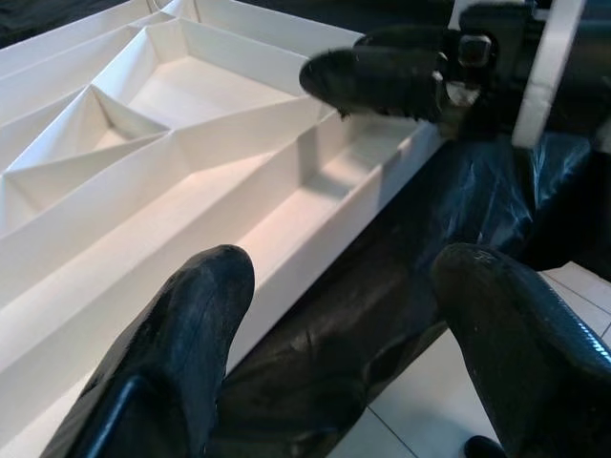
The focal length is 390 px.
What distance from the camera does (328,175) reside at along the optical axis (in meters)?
0.224

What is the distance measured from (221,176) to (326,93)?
8.0cm

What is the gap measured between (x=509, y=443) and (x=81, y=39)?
0.364m

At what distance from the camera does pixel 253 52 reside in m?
0.275

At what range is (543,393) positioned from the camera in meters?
0.062

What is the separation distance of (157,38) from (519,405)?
1.103 feet

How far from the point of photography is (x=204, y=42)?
302mm

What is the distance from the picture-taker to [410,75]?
0.161 metres

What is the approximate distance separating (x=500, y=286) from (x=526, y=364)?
0.050 feet

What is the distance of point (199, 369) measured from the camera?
0.221 feet

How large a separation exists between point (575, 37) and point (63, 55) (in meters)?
0.317

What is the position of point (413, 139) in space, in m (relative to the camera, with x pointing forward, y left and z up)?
(0.198, -0.053, 0.045)

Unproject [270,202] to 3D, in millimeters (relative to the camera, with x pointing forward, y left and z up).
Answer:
(203, 20, 13)

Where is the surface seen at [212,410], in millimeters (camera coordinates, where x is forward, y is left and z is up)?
(74, 19, -35)

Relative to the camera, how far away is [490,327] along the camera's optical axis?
7.8 cm

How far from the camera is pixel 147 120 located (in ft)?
0.754

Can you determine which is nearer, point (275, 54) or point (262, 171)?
point (262, 171)

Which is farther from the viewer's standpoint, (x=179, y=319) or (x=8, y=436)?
(x=8, y=436)

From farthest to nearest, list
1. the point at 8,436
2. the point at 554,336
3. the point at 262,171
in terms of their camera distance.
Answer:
1. the point at 262,171
2. the point at 8,436
3. the point at 554,336

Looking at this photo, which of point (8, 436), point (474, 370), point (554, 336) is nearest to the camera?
point (554, 336)

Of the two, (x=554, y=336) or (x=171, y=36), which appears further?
(x=171, y=36)

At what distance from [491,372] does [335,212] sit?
105 millimetres

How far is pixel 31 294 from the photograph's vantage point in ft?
0.585
